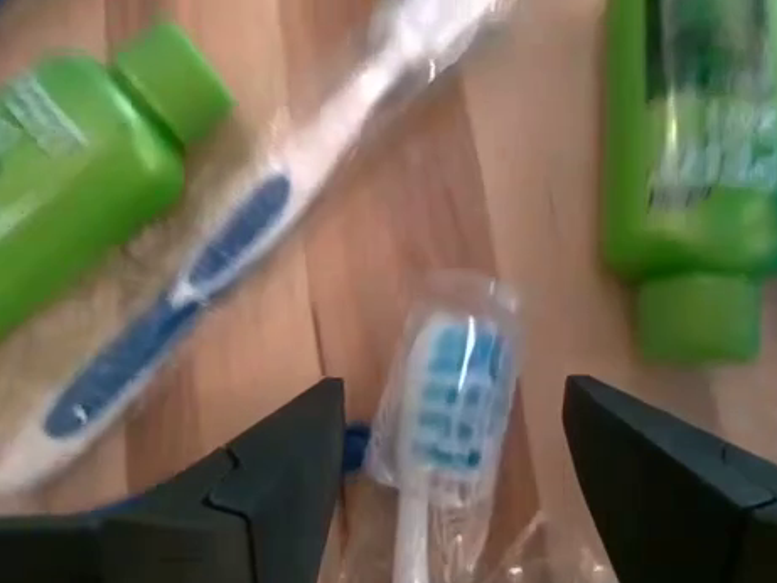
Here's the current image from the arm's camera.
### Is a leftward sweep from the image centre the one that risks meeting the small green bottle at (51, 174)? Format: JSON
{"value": "yes"}

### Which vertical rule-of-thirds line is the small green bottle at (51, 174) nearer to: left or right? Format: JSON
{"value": "left"}

